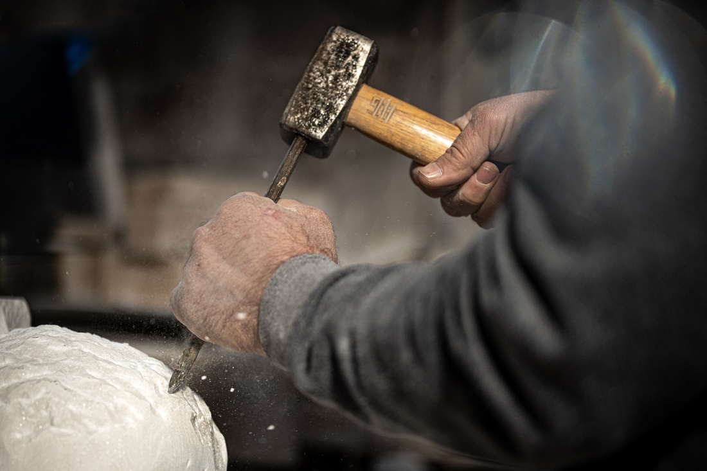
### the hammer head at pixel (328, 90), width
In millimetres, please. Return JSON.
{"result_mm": 50}

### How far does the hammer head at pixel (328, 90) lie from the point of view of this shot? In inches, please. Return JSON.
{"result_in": 19.4}

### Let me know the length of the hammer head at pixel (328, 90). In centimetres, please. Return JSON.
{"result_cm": 11.5}

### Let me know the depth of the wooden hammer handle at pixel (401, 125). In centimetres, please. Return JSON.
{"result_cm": 48.7}

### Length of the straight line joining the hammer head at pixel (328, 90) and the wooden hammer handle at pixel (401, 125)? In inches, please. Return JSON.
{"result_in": 2.9}

